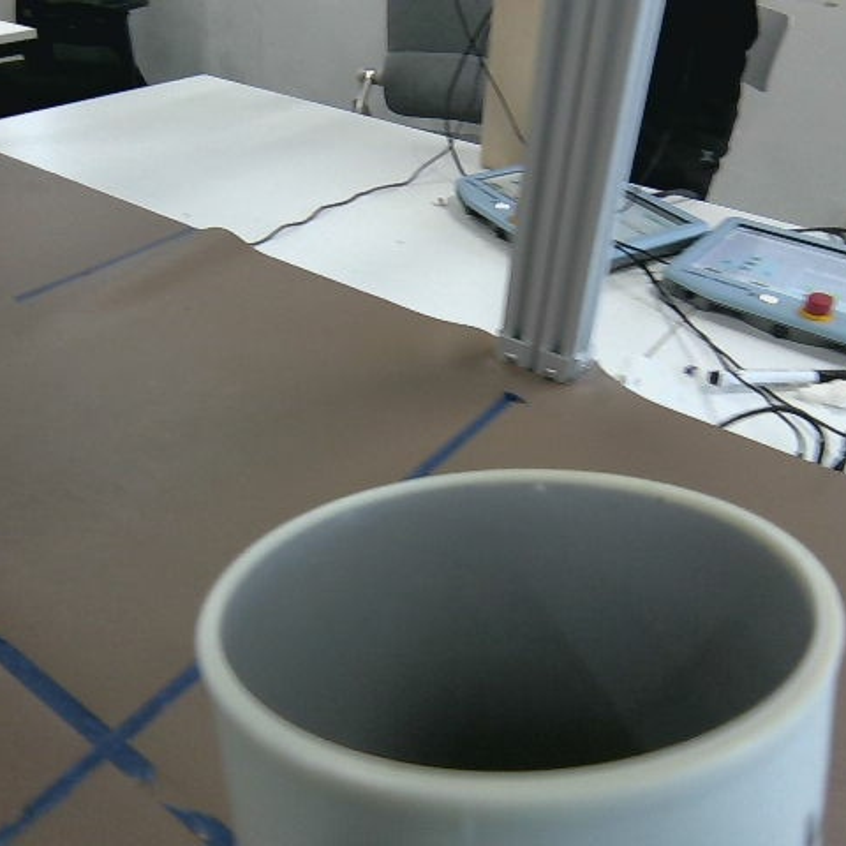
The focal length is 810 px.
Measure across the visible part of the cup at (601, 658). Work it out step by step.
Real size ≈ 8.6 cm
Endpoints: (200, 658), (839, 658)
Size in the image = 839 − 200 = 639 px
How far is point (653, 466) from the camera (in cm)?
52.6
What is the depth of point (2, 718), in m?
0.365
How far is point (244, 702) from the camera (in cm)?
9.9
